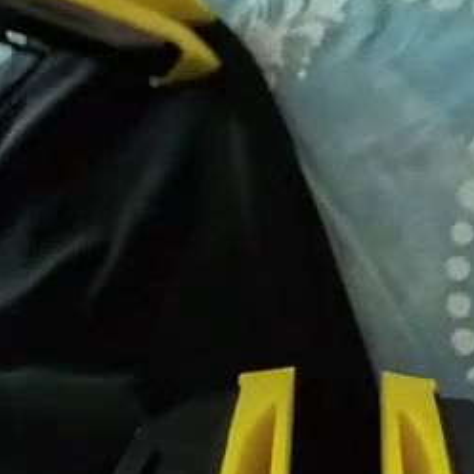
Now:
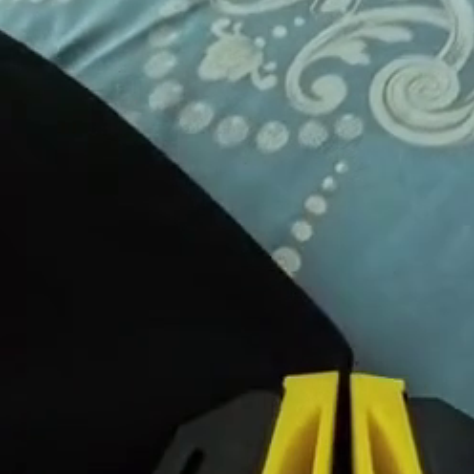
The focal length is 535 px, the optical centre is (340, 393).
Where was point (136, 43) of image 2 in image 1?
out of view
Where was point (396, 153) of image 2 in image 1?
out of view
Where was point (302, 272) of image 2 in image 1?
out of view
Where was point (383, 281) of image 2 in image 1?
out of view
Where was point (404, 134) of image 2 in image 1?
out of view
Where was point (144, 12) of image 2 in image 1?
out of view
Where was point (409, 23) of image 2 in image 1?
out of view
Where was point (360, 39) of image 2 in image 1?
out of view
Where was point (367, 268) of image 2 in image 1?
out of view
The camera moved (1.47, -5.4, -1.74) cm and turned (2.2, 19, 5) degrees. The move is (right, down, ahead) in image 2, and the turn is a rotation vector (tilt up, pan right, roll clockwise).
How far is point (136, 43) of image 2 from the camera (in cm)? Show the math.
Same point in image 1: out of view, so can't triangulate
Estimated depth ≈ 25.1 cm
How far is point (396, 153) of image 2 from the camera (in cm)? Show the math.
Same point in image 1: out of view, so can't triangulate
Estimated depth ≈ 24.8 cm
